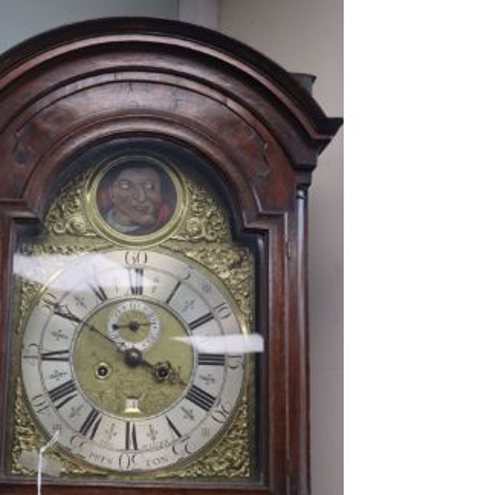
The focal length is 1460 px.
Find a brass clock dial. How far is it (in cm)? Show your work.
Position in the image: (133, 359)
Edge pixels: (31, 306), (232, 411)
Span in the image = √((232 - 31)² + (411 - 306)²) = 227 px
Physical span ≈ 28.3 cm
Depth = focal length · physical span / span in the image = 1460 · 28.3 / 227 = 182.0 cm
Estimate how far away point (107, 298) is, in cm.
183.6
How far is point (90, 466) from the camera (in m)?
1.780
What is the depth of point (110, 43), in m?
1.845
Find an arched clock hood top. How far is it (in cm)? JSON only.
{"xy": [138, 63], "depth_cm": 185.3}
